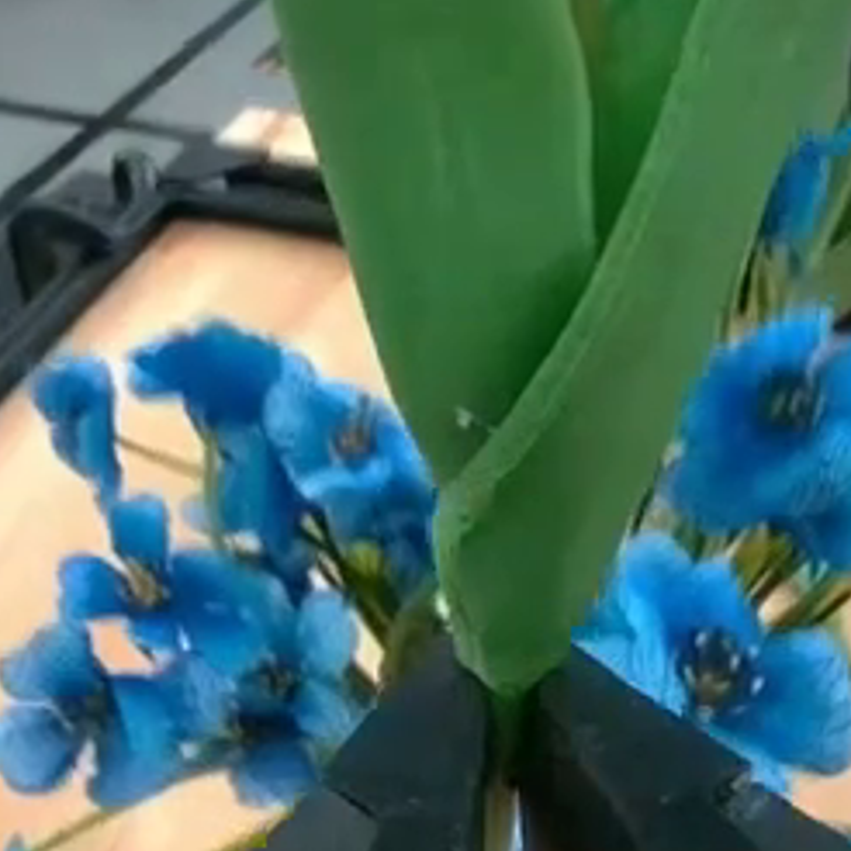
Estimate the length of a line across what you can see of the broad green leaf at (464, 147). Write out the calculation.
True size ≈ 2.1 cm
Edges: (325, 186), (588, 113)
Apparent size = √((588 - 325)² + (186 - 113)²) = 273 px
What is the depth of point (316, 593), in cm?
19.4
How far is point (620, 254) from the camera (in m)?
0.089
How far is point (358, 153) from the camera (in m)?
0.085
